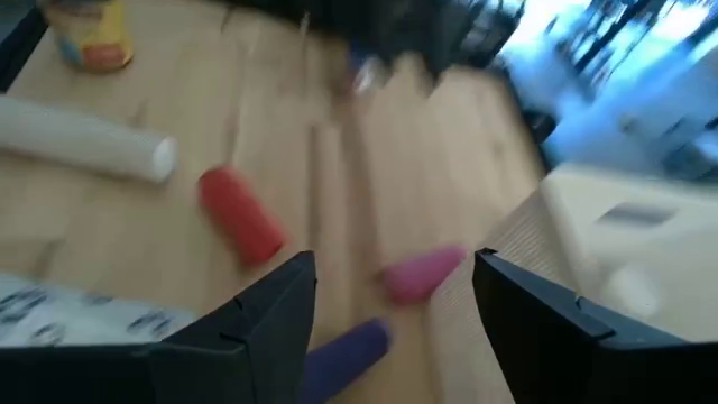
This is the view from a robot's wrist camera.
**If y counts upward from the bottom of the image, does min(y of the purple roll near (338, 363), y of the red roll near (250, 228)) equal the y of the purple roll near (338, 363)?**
yes

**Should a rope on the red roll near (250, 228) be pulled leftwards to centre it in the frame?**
no

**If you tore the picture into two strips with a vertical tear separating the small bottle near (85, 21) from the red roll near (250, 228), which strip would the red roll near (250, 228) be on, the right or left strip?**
right

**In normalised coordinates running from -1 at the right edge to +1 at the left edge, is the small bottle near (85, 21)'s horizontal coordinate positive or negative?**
positive

